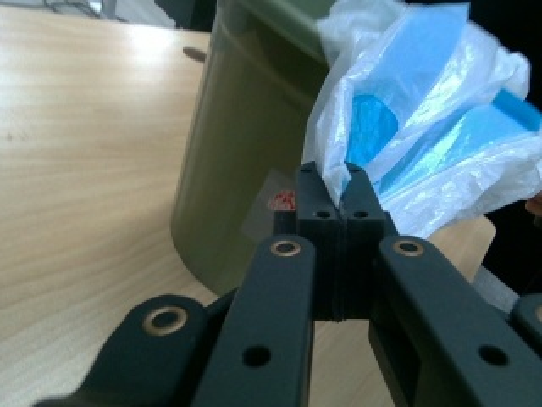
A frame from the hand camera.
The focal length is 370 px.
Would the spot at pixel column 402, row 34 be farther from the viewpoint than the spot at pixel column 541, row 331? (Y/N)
Y
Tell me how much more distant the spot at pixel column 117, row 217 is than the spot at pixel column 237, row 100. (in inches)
4.0 in
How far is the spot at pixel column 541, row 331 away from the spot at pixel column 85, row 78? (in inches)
18.1 in
